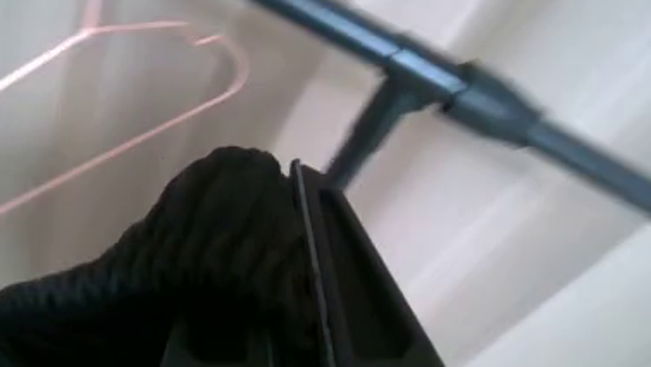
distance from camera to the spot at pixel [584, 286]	72.3 centimeters
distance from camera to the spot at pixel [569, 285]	72.7 centimeters
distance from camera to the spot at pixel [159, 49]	61.4 centimeters
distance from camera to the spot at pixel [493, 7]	55.3 centimeters
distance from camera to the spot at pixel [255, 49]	60.4 centimeters
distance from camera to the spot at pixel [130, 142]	69.7 centimeters
